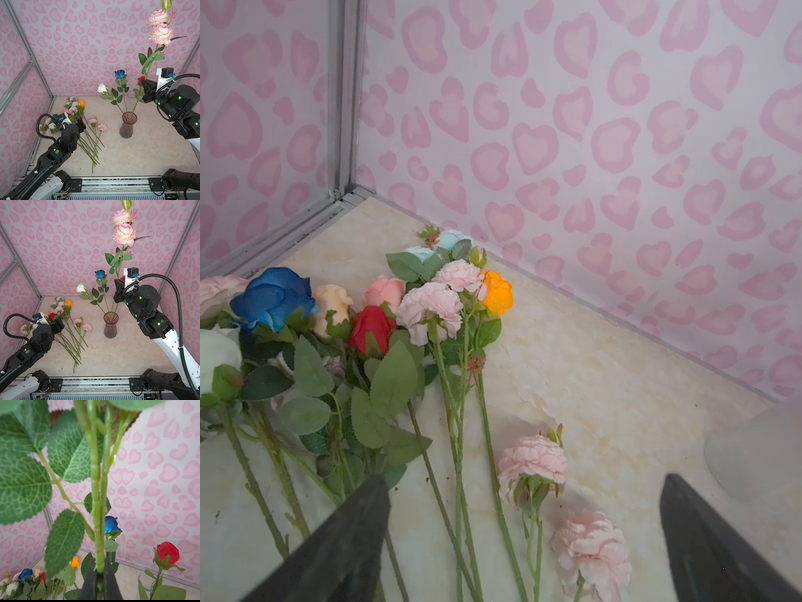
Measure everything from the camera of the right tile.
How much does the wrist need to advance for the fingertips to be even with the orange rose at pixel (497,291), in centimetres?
Something like 38.1 centimetres.

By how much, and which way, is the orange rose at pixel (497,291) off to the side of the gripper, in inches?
For the orange rose at pixel (497,291): 1.2 inches to the left.

